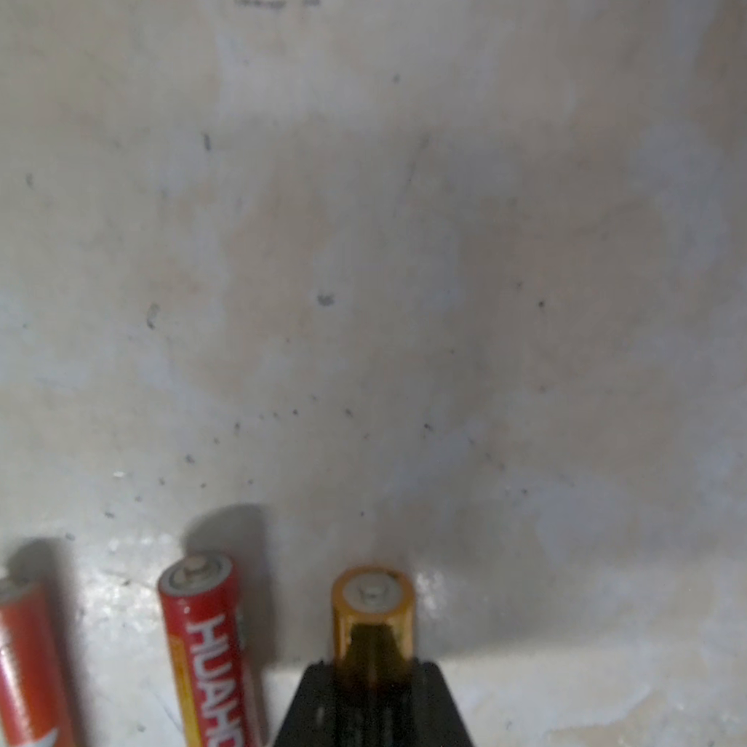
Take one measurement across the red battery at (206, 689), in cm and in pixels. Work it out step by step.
Actual size ≈ 1.3 cm
Edge pixels: (178, 693), (251, 683)
Size in pixels = √((251 − 178)² + (693 − 683)²) = 74 px
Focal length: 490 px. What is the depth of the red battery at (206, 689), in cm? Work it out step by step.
Depth = focal length × actual size ÷ size in pixels = 490 × 1.3 ÷ 74 = 8.6 cm
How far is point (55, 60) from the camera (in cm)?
7.2
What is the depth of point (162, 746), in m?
0.102
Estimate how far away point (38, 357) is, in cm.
8.1
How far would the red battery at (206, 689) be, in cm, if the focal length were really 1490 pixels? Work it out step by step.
Depth = focal length × actual size ÷ size in pixels = 1490 × 1.3 ÷ 74 = 26.2 cm
